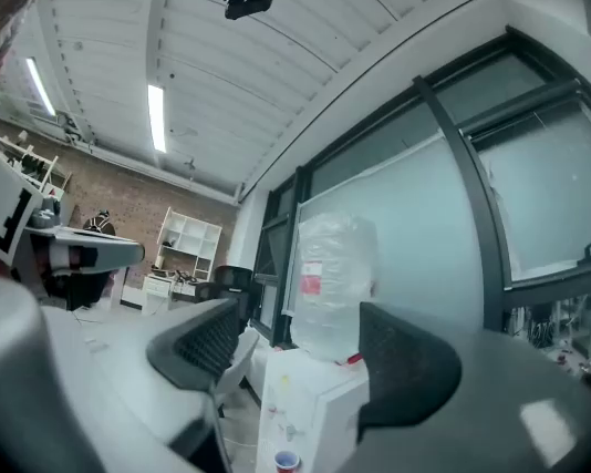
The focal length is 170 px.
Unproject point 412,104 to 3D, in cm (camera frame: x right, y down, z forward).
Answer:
(98.0, -107.7, 95.9)

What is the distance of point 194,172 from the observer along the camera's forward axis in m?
2.982

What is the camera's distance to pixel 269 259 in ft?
8.686

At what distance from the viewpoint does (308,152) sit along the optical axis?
1902 mm

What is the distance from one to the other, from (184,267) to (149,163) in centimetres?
224.4

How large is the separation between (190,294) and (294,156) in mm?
2602

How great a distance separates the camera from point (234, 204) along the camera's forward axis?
3.446m

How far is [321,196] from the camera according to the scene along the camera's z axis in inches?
66.76

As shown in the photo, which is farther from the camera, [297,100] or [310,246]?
[297,100]

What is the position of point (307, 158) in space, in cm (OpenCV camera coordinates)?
(15.1, -101.0, 202.5)

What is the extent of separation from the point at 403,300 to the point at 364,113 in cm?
157.6

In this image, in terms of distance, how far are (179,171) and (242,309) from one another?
335.1cm

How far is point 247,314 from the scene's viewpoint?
1.256 m

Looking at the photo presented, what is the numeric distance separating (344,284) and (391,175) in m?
0.975

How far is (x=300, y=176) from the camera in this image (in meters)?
2.129

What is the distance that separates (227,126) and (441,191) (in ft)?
7.988

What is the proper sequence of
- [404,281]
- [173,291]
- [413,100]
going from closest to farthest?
[404,281] < [413,100] < [173,291]

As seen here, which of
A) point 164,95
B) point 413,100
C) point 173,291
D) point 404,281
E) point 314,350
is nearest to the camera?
point 314,350

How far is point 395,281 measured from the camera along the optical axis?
868mm

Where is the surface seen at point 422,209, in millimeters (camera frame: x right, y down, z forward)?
(726, -140, 806)

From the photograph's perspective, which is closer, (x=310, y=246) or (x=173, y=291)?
(x=310, y=246)

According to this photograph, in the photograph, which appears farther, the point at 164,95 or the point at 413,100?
the point at 164,95

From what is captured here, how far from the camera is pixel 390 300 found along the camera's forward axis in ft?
2.854
